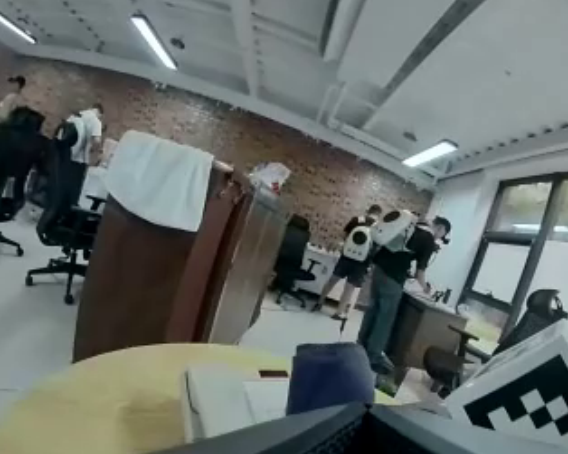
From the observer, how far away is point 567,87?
1.427 m

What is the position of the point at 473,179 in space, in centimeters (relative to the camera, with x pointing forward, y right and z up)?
(330.4, 262.4, 77.8)

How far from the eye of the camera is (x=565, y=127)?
1.773 m

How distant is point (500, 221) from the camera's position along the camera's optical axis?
9.358 ft

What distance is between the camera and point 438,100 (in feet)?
8.765

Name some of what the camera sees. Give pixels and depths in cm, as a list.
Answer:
- wooden cabinet (142, 284): 85.9 cm

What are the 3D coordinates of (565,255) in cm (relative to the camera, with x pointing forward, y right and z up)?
(175.3, 268.9, -16.9)

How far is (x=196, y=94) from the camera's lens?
4384 mm

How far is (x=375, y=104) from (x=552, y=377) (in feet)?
11.985

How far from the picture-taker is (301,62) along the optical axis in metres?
3.247

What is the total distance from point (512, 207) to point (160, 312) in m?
3.797

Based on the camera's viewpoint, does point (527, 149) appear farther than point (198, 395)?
Yes

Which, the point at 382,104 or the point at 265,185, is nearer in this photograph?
the point at 265,185

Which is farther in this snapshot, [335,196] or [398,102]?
[335,196]

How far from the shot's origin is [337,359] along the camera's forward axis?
19.6 cm

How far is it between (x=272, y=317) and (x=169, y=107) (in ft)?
12.044

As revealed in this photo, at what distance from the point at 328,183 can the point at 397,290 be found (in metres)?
2.535

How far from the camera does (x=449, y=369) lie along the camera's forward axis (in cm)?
112.6
